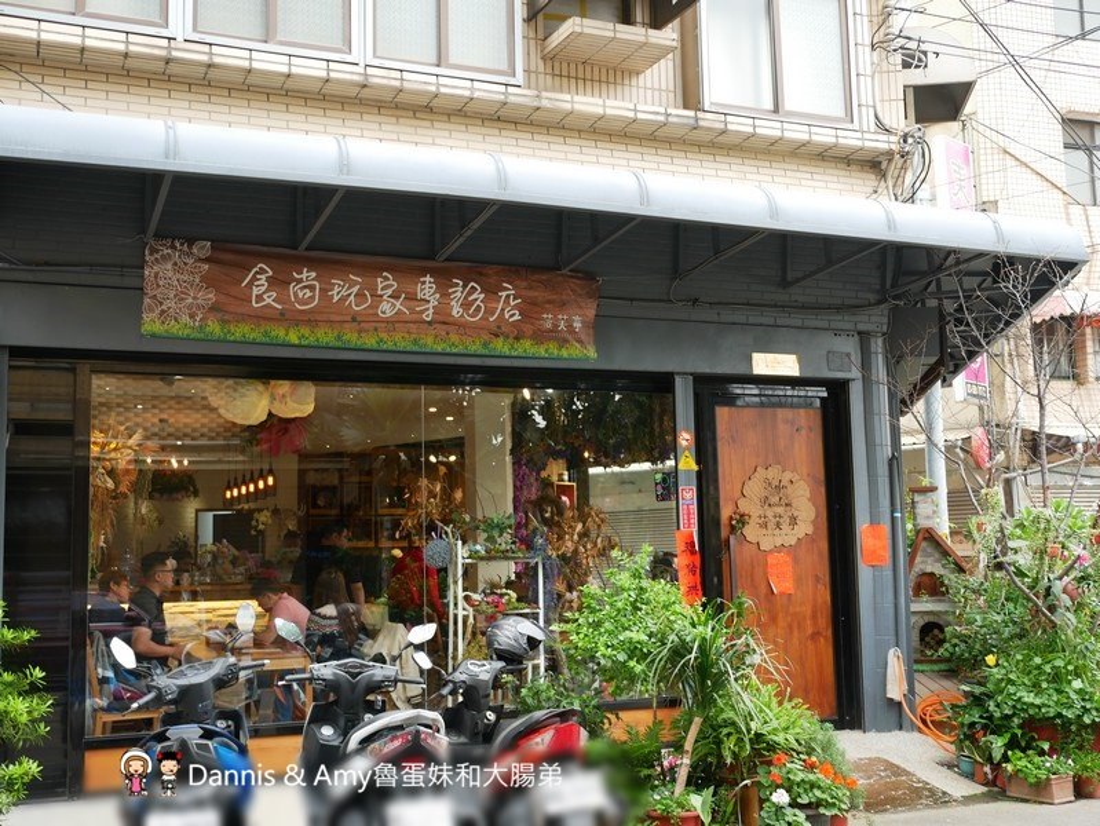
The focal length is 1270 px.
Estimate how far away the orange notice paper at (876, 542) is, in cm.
926.5
